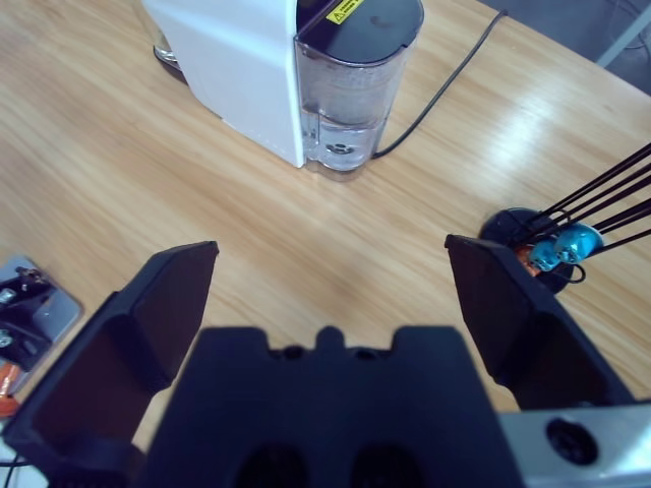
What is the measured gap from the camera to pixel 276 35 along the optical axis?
222mm

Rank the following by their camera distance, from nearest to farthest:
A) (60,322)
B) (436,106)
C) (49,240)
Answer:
(60,322), (49,240), (436,106)

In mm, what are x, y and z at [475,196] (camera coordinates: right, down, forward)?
(178, -77, 378)

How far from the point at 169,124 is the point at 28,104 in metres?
0.203

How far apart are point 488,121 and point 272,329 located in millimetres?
392

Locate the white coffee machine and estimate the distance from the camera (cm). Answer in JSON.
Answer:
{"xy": [245, 62], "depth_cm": 26.3}

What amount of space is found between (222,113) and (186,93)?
0.249 feet

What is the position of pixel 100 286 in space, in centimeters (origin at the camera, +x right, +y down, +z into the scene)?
(-25.3, 3.1, 32.6)

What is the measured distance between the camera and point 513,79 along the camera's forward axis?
0.432 m

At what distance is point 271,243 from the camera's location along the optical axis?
34.9cm

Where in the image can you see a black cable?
(451,78)

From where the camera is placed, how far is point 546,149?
15.78 inches

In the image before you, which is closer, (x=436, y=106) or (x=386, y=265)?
(x=386, y=265)

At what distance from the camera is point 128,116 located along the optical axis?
0.390 meters

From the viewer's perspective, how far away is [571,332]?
0.065m

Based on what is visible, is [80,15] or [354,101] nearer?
[354,101]

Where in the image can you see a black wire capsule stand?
(531, 242)

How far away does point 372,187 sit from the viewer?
37.5 centimetres

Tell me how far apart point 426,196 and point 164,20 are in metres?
0.331

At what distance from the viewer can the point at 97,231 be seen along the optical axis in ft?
1.128
